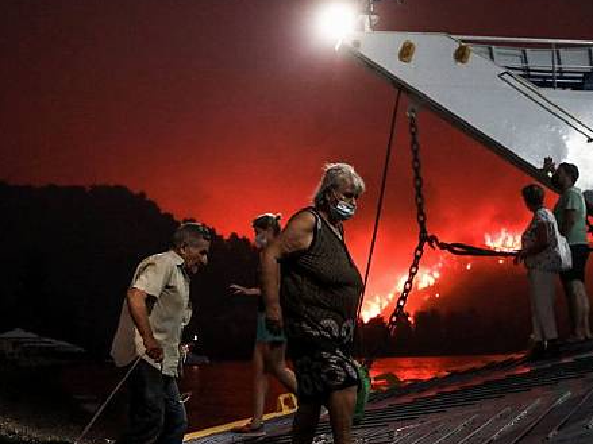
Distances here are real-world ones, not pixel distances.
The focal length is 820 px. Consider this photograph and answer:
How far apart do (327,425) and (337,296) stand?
7.82 ft

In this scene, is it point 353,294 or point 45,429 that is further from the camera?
point 45,429

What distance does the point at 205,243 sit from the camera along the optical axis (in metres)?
5.30

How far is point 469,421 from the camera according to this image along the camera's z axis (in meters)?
5.36

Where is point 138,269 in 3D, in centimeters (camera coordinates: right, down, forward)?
(-93, 28, 491)

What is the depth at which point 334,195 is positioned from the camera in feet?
14.3

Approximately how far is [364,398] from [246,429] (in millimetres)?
3119

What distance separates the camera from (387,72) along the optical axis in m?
10.9

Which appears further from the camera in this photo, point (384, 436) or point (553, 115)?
point (553, 115)

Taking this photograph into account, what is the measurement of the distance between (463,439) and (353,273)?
1.31 meters

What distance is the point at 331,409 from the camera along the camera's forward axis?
13.7ft

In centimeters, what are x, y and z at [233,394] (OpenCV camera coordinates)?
(-192, 525, 2489)

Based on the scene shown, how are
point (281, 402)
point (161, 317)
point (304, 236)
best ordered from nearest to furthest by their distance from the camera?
point (304, 236), point (161, 317), point (281, 402)

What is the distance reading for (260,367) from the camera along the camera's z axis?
685cm

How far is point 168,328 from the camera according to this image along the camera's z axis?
201 inches

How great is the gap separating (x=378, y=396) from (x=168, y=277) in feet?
14.7

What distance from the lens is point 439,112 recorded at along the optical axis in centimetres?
1083

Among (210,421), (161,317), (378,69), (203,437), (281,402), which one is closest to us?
(161,317)

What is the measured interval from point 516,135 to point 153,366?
738 cm

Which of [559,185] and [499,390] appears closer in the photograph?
[499,390]

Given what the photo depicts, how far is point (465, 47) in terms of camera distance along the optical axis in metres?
11.0

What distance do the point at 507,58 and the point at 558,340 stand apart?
18.1 ft

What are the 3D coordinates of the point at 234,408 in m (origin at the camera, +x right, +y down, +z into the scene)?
(-1.42, 4.27, 18.75)
